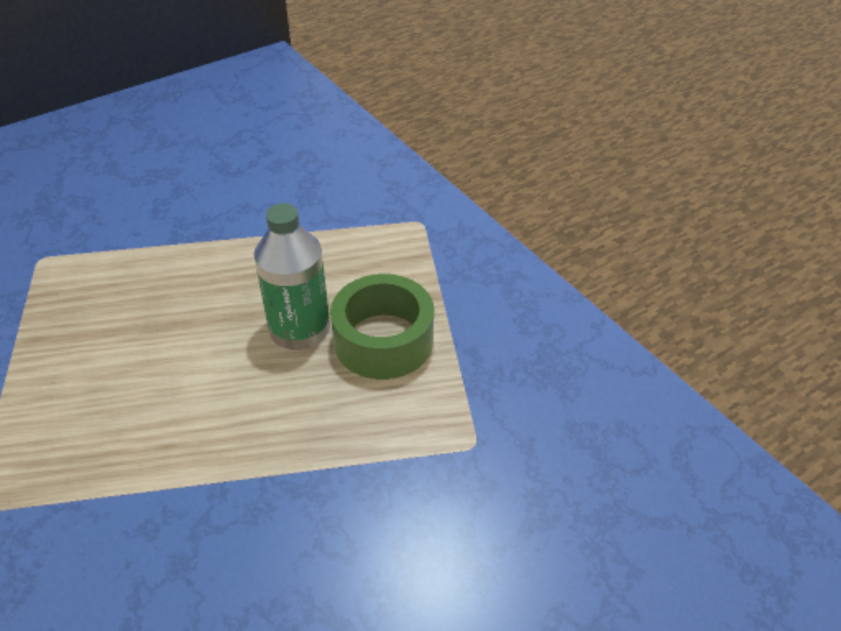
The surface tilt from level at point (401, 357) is 90°.
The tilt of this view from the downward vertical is 44°.
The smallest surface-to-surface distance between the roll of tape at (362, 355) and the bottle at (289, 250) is 0.8 cm.
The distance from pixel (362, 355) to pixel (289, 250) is 12.6 cm.
